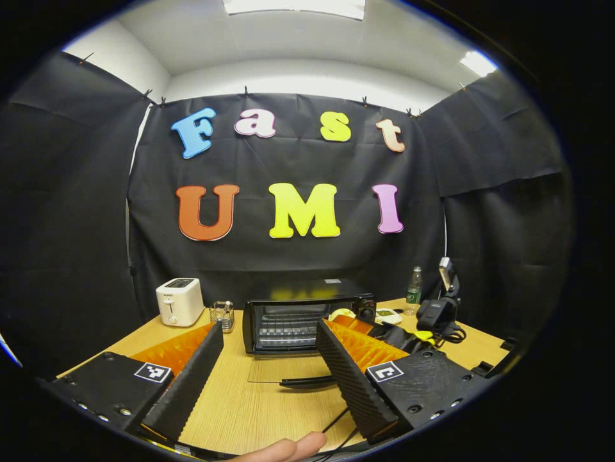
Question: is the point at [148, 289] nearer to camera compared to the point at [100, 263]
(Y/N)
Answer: N

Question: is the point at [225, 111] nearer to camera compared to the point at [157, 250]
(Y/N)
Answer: N

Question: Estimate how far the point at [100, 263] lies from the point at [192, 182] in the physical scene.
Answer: 602 mm

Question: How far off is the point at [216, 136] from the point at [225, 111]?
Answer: 211 mm

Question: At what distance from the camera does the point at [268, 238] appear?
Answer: 861 mm

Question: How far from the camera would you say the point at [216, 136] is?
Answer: 871 mm

